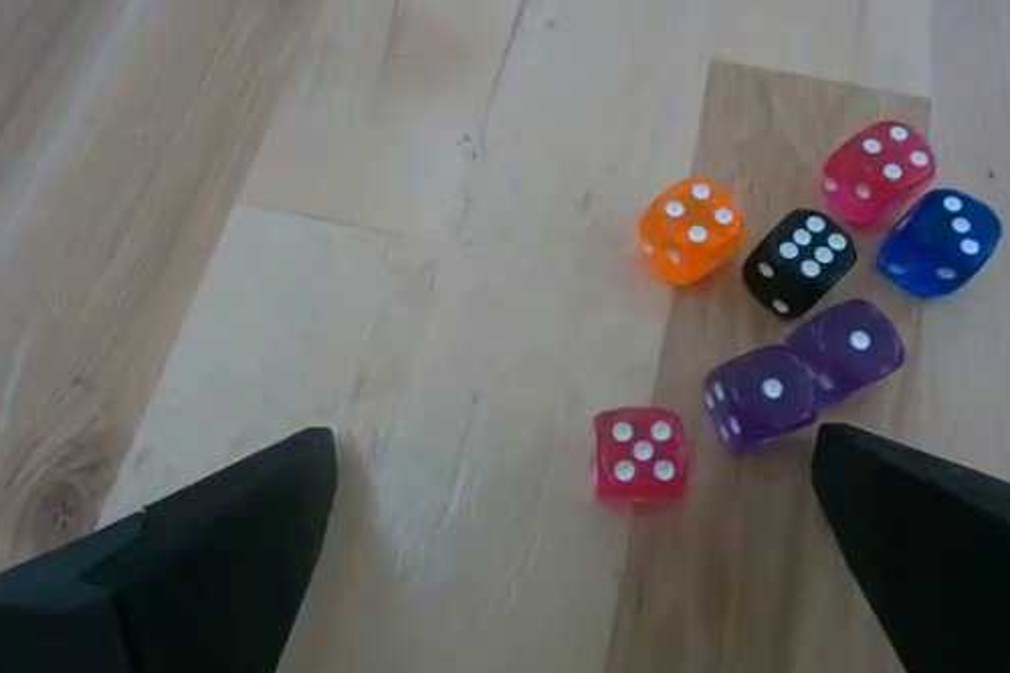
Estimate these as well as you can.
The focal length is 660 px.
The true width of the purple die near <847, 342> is 1.4 cm.
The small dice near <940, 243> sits 11.1 cm from the camera.
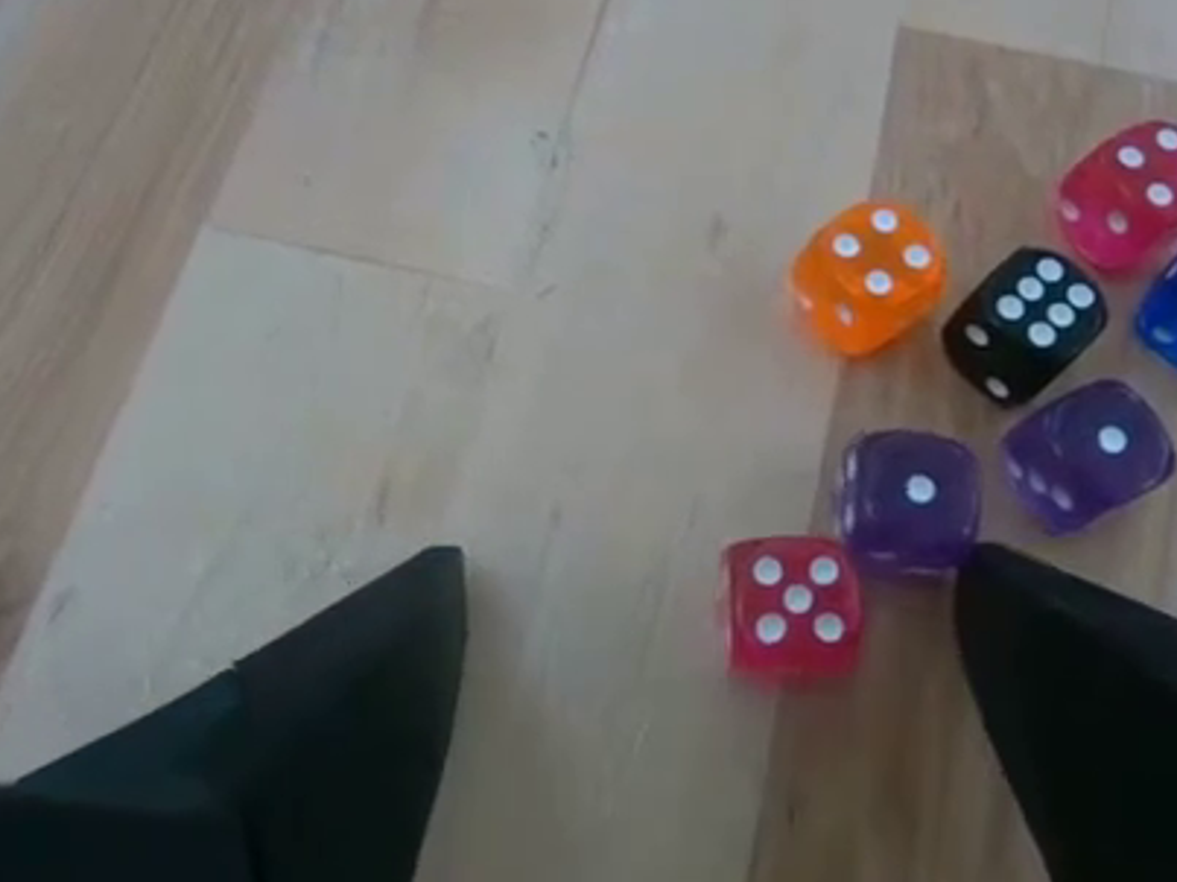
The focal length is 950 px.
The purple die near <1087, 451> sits 10.4 cm from the camera.
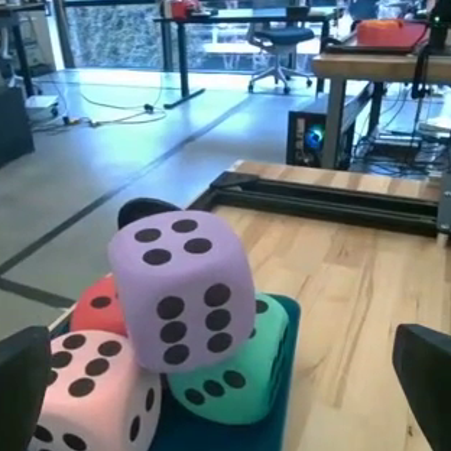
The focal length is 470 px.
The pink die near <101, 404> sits 29.0 cm from the camera.
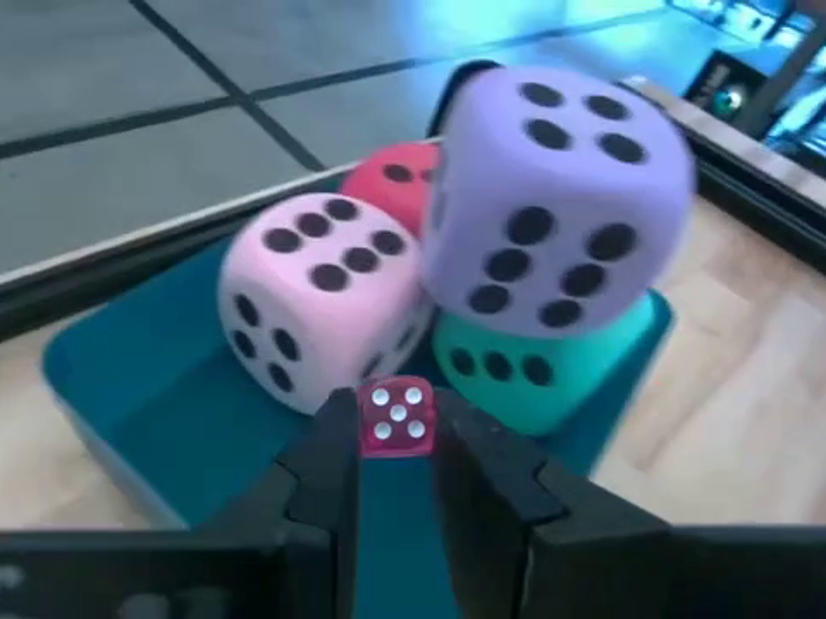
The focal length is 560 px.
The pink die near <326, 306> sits 22.4 cm from the camera.
